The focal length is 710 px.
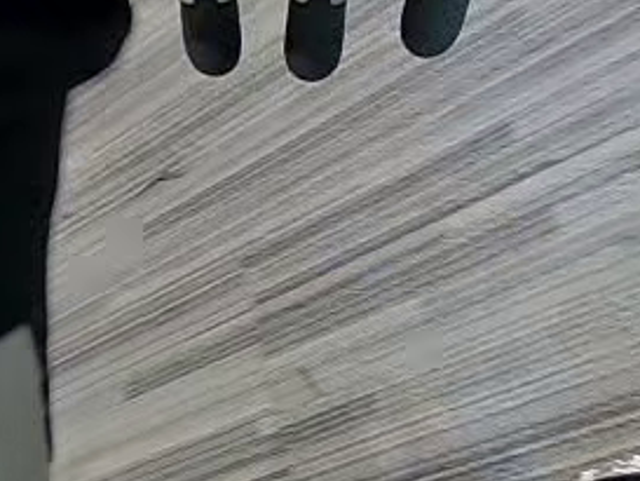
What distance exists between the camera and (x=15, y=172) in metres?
0.06

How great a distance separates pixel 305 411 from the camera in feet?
2.29

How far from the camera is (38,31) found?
0.172ft

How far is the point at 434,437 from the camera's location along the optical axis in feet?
2.09

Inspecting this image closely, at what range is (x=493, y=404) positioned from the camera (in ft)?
2.05

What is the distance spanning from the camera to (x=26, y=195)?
0.197ft

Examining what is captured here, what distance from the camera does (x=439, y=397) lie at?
64.4cm

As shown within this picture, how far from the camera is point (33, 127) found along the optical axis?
57 mm

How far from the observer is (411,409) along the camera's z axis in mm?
652
